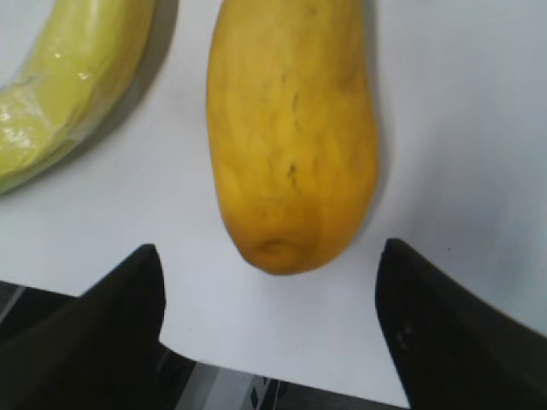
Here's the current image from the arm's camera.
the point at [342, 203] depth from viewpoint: 13.8 cm
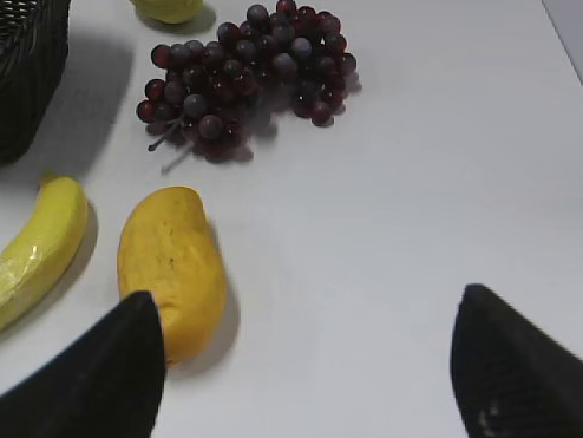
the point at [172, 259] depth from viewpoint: 33.2 cm
